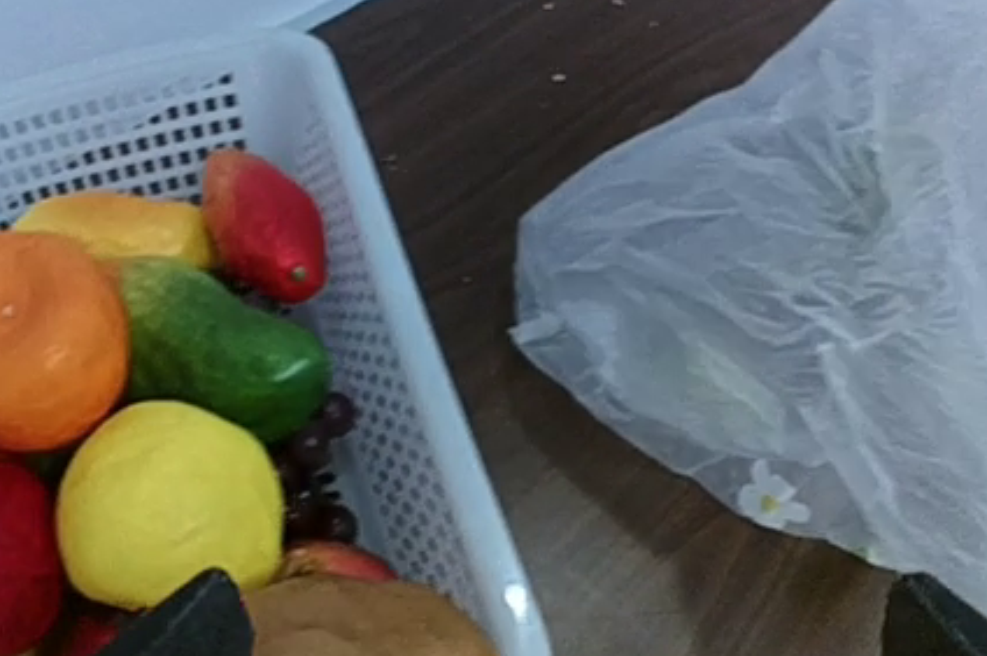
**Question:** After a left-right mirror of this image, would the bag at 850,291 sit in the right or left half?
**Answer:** Left.

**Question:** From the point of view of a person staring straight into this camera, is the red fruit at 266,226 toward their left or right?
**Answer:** Right.

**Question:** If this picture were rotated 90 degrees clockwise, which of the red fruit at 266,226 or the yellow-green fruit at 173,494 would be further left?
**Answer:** The yellow-green fruit.

